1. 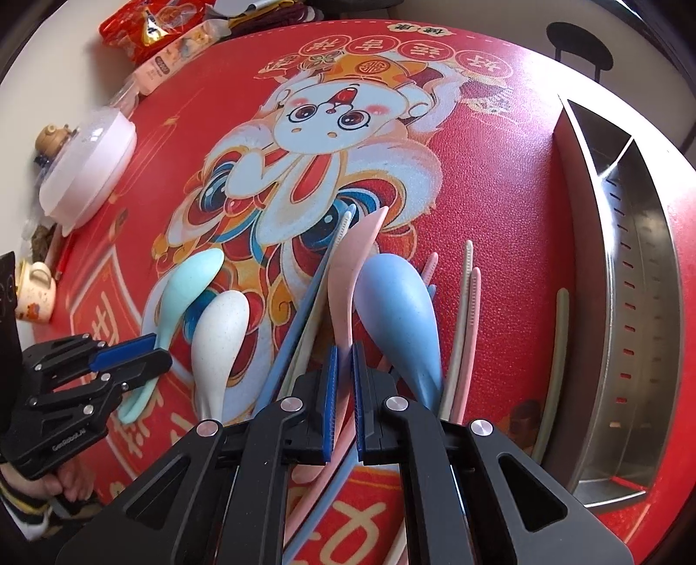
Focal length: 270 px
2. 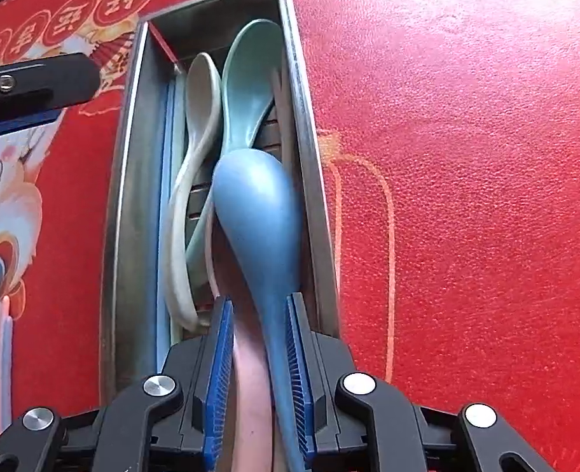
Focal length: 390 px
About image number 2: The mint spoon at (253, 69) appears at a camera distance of 0.201 meters.
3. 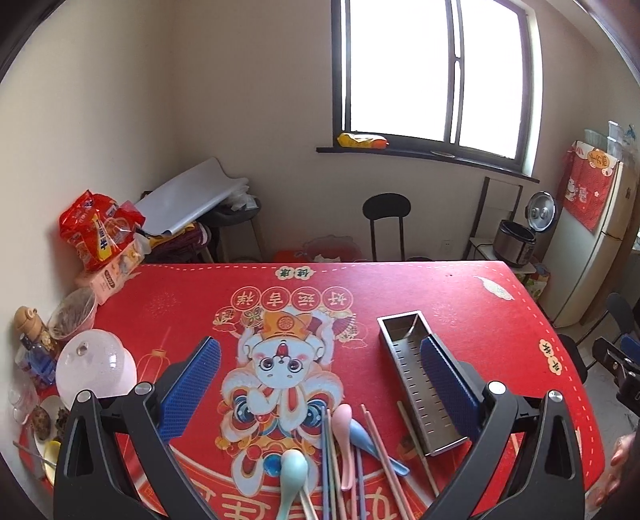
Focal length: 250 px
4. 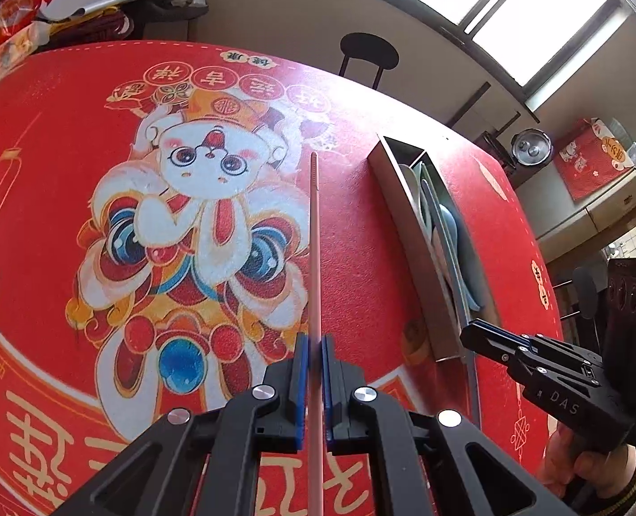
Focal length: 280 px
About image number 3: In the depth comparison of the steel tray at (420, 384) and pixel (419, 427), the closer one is pixel (419, 427).
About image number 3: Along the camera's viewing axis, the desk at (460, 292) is 0.581 meters out.
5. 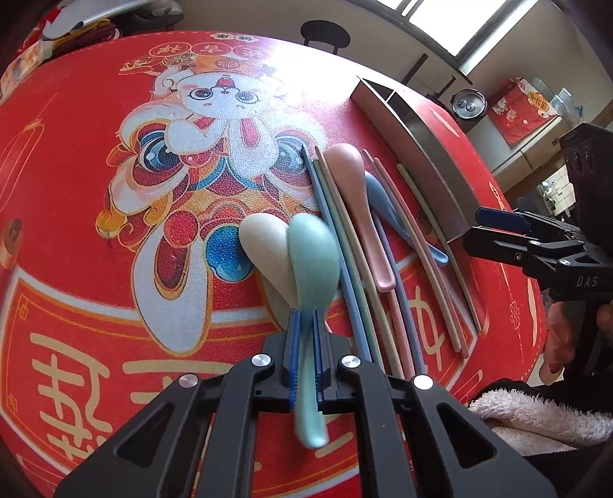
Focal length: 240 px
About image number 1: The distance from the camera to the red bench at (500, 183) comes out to 0.150 meters.
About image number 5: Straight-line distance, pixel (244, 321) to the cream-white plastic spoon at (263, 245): 0.047 meters.
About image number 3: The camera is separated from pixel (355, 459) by 0.285 meters.
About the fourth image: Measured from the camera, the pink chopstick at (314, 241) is 0.151 meters away.
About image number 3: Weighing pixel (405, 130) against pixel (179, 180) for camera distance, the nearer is pixel (179, 180).
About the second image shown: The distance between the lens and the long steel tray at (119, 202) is 0.165 meters.
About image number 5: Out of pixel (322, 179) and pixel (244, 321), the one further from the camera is pixel (322, 179).
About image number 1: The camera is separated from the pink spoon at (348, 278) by 0.120 meters.
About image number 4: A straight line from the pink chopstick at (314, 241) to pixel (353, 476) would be 0.189 meters long.
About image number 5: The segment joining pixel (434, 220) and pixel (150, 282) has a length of 0.280 meters.
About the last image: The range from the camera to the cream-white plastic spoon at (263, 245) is 0.139 meters.
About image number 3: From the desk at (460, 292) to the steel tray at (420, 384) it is 0.312 meters.
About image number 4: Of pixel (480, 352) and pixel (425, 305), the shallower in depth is pixel (480, 352).
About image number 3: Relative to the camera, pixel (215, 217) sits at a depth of 1.018 meters.
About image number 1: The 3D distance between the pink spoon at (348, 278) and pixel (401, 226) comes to 0.057 meters.
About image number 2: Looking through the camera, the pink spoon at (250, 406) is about 0.144 meters away.
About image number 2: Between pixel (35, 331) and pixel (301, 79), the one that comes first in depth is pixel (301, 79).
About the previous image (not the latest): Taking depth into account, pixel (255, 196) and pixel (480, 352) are 0.231 meters apart.
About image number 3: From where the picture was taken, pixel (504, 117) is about 1.079 meters away.
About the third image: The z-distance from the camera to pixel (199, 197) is 0.973 meters.
